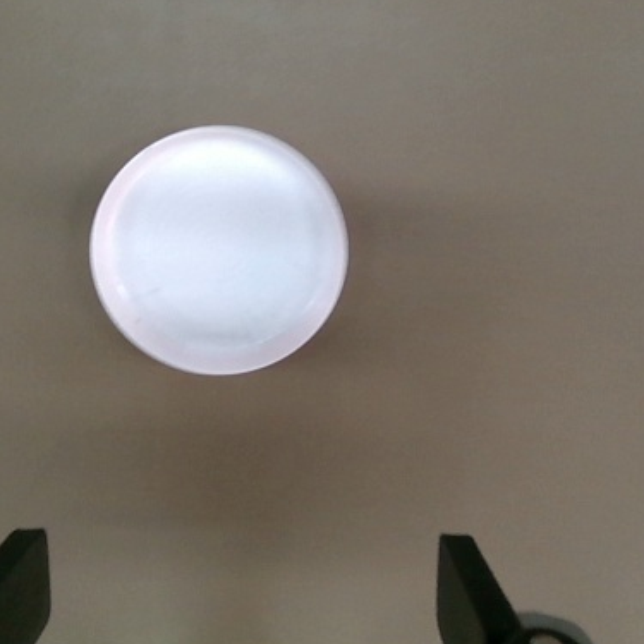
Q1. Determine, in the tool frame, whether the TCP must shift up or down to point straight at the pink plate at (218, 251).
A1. up

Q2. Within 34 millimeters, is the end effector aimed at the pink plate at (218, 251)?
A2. no

